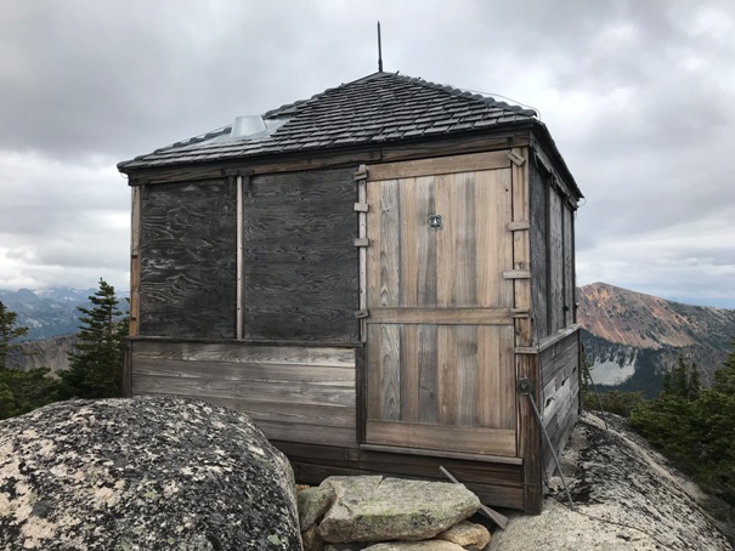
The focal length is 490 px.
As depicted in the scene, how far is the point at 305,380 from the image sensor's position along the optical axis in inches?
309

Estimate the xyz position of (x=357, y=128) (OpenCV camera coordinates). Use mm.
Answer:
(-160, -2434, 8094)

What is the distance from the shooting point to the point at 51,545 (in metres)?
3.56

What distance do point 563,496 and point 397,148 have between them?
5749 millimetres

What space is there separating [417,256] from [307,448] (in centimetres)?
351

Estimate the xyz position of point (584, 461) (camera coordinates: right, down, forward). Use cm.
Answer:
(411, 352, 927)

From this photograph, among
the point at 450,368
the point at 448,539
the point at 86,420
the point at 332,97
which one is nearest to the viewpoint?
the point at 86,420

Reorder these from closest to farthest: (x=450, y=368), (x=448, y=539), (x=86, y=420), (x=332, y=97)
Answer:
(x=86, y=420) < (x=448, y=539) < (x=450, y=368) < (x=332, y=97)

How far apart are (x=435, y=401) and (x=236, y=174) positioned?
498cm

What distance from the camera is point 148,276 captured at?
29.6 feet

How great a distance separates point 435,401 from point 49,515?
4814 millimetres

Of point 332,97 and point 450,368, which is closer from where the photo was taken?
point 450,368

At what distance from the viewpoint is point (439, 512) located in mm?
5820

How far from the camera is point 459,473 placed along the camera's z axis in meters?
6.96

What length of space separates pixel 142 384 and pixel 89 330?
20.8m

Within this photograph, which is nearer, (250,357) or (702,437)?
(250,357)

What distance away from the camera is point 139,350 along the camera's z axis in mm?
9047

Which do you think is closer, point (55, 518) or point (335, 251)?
point (55, 518)

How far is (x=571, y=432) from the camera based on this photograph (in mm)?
11648

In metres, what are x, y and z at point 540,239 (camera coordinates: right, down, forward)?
(2.93, -0.61, 8.33)

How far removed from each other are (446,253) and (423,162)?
141 cm

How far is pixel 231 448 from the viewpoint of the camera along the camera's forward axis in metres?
5.02

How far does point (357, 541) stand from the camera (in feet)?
19.6
